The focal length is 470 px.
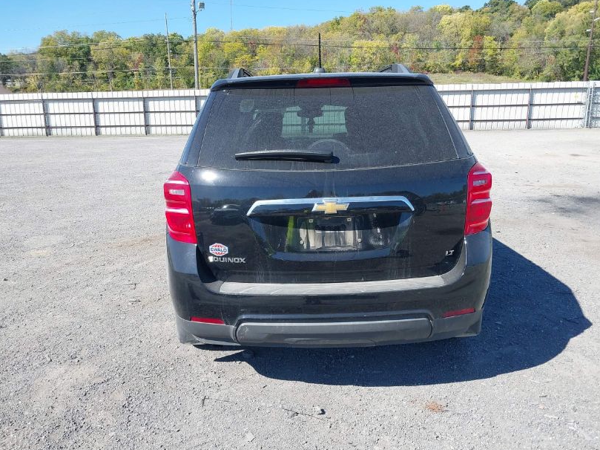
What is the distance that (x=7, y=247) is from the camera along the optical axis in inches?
238

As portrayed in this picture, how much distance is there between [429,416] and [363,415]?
36 cm

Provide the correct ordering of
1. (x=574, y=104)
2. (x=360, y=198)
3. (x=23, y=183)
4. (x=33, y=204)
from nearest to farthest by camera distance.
(x=360, y=198) → (x=33, y=204) → (x=23, y=183) → (x=574, y=104)

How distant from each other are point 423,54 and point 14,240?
3119 inches

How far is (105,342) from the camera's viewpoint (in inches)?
137

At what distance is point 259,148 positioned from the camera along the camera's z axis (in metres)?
2.59

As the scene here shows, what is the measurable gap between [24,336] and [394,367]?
2782mm

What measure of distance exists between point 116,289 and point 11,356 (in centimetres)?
129

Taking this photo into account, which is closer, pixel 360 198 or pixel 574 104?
pixel 360 198

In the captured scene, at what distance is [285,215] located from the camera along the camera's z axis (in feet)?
8.13

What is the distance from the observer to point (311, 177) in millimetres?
2478

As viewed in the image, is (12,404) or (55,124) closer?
(12,404)

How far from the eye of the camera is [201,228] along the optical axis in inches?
101

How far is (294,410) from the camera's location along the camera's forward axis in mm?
2670

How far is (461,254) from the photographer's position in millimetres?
2602

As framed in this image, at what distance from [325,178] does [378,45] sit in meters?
77.7

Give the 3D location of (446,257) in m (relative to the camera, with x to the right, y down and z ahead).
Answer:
(0.81, 0.18, 2.59)

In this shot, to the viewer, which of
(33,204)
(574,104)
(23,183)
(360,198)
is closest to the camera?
(360,198)

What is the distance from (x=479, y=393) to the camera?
277 cm

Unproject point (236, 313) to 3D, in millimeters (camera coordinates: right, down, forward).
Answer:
(-344, 484, 2569)

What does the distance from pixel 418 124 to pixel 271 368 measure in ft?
5.92

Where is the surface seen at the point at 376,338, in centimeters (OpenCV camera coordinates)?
(41, 62, 254)

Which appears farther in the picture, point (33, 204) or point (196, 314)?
point (33, 204)
